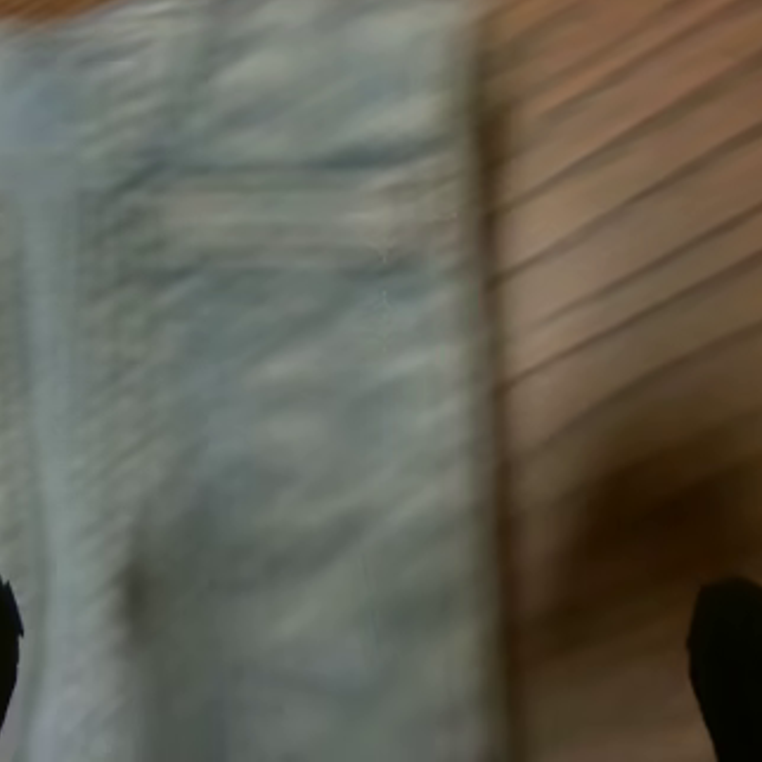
<question>Could you work out how far sideways the hand needs to shift to line up with the denim located at (41,278)?
A) left by 2.8 inches
B) right by 2.8 inches</question>
<answer>A</answer>
<question>How far forward must the end effector still travel before its fingertips draw even with the denim located at (41,278)?
A) 7.3 inches
B) 3.6 inches</question>
<answer>B</answer>
